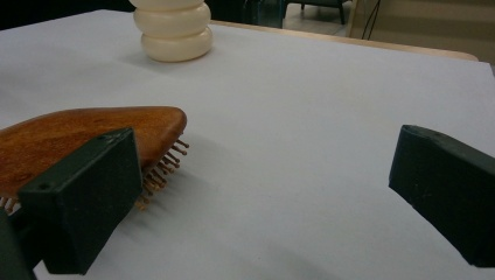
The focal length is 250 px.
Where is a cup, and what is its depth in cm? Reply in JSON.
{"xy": [176, 28], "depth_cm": 32.1}
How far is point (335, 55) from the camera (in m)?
0.356
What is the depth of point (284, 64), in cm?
33.5
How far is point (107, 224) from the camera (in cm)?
6.8
